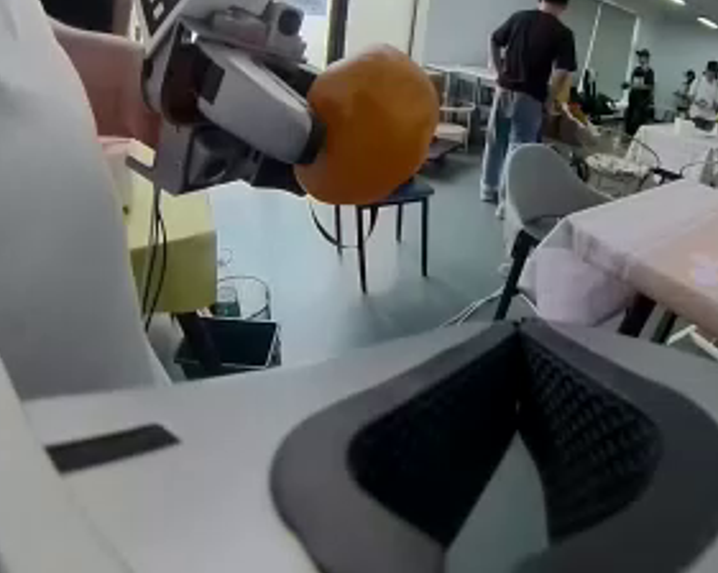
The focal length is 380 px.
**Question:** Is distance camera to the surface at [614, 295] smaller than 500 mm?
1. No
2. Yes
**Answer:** 1

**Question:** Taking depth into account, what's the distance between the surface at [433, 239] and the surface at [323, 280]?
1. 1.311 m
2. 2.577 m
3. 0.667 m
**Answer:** 3

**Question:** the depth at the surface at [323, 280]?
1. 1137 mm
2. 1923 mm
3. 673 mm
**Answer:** 2

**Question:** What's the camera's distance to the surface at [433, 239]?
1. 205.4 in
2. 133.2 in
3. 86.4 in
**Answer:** 3

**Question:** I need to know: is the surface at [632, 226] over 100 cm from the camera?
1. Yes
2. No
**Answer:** 2

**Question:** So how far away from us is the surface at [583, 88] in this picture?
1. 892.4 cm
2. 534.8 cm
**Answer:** 2

